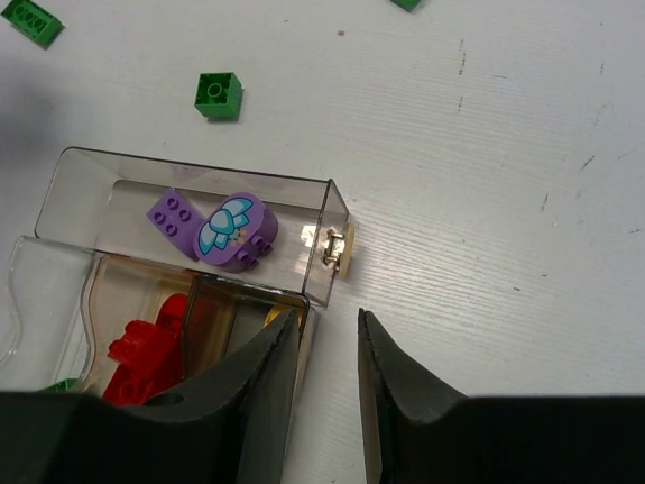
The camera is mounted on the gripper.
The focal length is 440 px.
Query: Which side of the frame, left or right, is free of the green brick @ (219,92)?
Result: right
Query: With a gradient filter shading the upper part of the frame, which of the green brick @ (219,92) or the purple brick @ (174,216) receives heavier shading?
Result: the green brick
